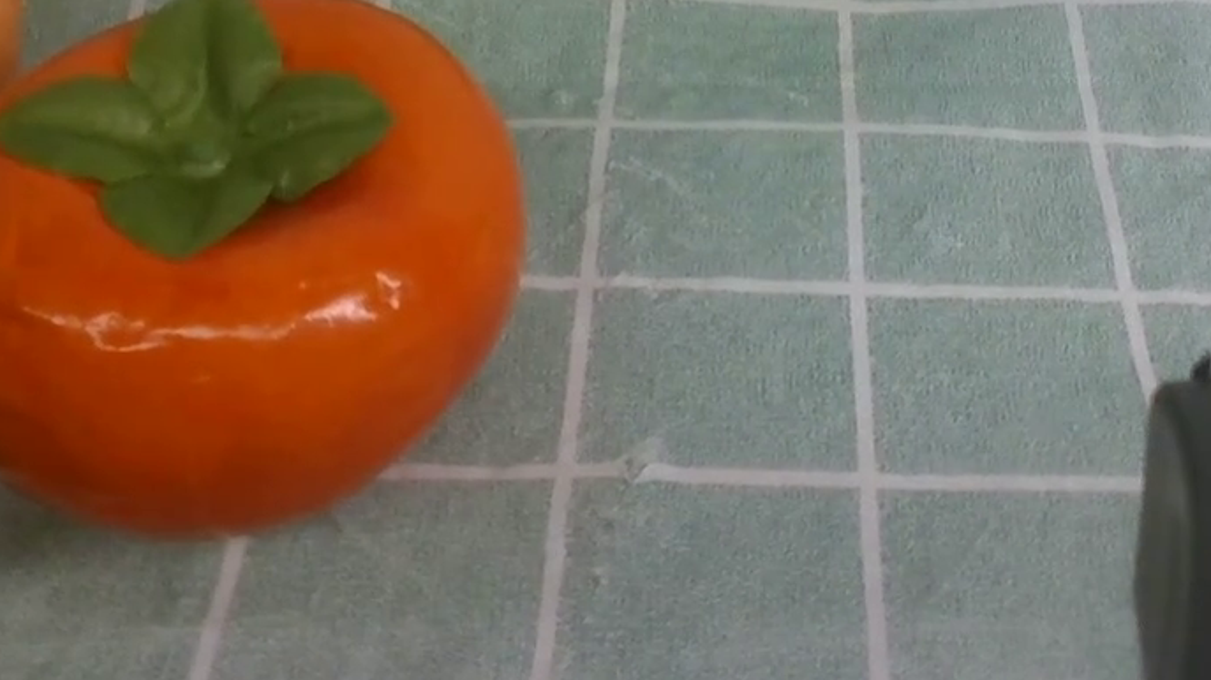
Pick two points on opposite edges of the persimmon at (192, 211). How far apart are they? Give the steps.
Physical size ≈ 8.0 cm
Edges: (103, 32), (336, 498)
Size in the image = √((336 − 103)² + (498 − 32)²) = 521 px
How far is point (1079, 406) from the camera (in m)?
0.268
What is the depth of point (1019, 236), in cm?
29.6
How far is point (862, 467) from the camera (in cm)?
25.8
